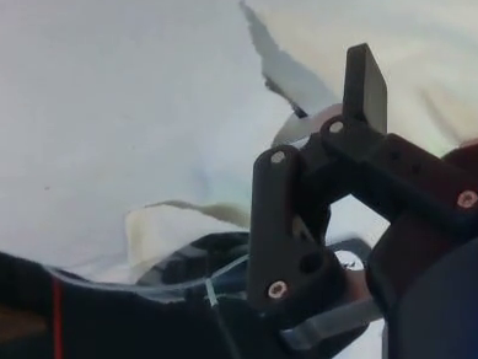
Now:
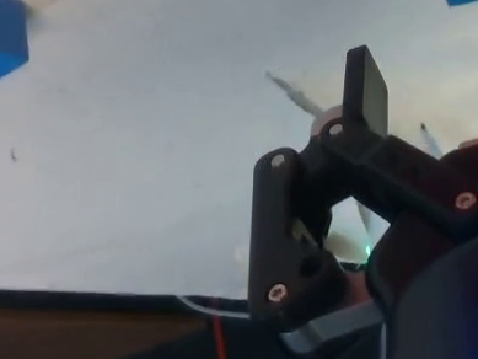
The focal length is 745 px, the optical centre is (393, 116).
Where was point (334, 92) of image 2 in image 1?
[290, 34]
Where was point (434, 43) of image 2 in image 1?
[382, 5]
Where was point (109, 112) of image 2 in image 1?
[90, 9]
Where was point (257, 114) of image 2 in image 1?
[214, 46]
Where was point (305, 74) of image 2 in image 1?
[271, 9]
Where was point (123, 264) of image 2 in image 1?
[12, 209]
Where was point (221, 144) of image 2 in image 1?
[170, 73]
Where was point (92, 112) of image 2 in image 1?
[75, 5]
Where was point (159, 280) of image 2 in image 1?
[37, 240]
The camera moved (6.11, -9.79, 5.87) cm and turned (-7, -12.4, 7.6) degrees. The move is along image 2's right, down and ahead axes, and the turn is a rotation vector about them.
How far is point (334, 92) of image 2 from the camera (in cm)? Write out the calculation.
Match in image 1: (290, 34)
Lens distortion: small
Without the rotation = (290, 34) rotated by (7, 12.4, -7.6) degrees = (435, -55)
Shift in y = -55 - 92 = -147 px
Pixels from centre = -55 - 116 = -171 px
Depth = (focal length * move down - pixels from centre * move ahead) / shift = (745 * (-9.79) - (-171) * 5.87) / (-147) = (-7293.55 - (-1003.77)) / (-147) = -6289.78 / (-147) = 42.8 cm
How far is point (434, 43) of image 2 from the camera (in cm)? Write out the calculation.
Match in image 1: (382, 5)
Lens distortion: small
Without the rotation = (382, 5) rotated by (7, 12.4, -7.6) degrees = (525, -102)
Shift in y = -102 - 43 = -145 px
Pixels from centre = -102 - 116 = -218 px
Depth = (focal length * move down - pixels from centre * move ahead) / shift = (745 * (-9.79) - (-218) * 5.87) / (-145) = (-7293.55 - (-1279.66)) / (-145) = -6013.89 / (-145) = 41.5 cm
